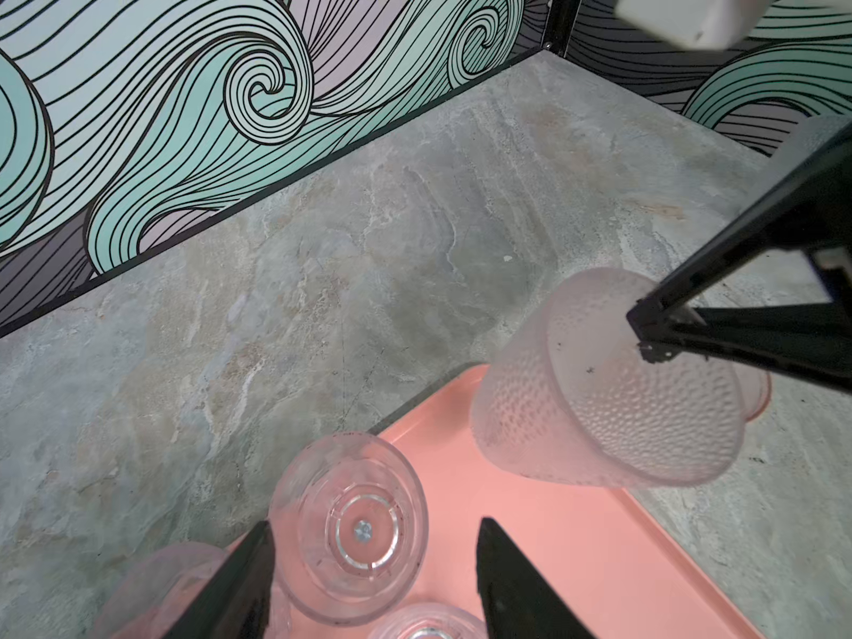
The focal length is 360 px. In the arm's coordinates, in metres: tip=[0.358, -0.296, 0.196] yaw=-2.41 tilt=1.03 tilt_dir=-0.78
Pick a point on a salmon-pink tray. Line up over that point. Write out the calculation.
Salmon-pink tray: at (611, 562)
Spot straight below the gripper: (404, 552)
Offset right in the image ≈ 0.137 m
Offset up in the image ≈ -0.007 m
Image right, in the arm's axes = (cos(yaw), sin(yaw)) = (cos(-2.41), sin(-2.41)) = (-0.744, -0.668)
Image up, in the arm's axes = (-sin(yaw), cos(yaw)) = (0.668, -0.744)
Move = offset right × image right + offset up × image up = 0.137 × (-0.744, -0.668) + (-0.007) × (0.668, -0.744) = (-0.107, -0.086) m
Target = tip + move = (0.358, -0.296) + (-0.107, -0.086) = (0.251, -0.382) m
Length of the move = √((-0.107)² + (-0.086)²) = 0.137 m
Lined up before moving (within 0.02 m)? 0.137 ≥ 0.02, so no
